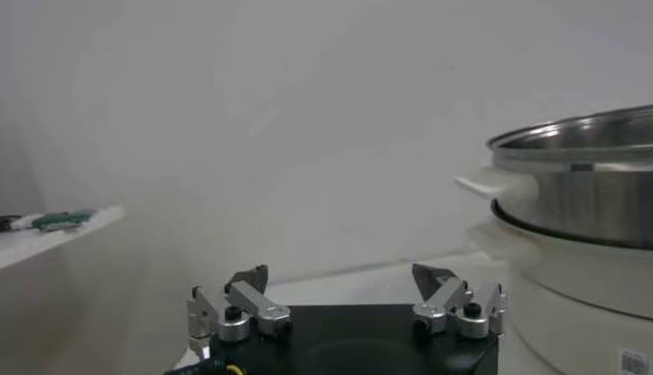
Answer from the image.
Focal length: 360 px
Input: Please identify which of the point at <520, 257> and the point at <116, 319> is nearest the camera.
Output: It looks like the point at <520, 257> is nearer.
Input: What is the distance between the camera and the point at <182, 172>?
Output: Depth: 0.654 metres.
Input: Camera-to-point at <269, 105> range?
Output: 0.628 metres from the camera.
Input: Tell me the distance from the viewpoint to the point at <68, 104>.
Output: 0.636 metres, roughly.
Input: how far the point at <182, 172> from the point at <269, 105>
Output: Straight line: 0.201 metres.
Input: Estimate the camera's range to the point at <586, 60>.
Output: 0.596 metres.
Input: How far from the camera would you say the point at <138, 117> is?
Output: Roughly 0.637 metres.
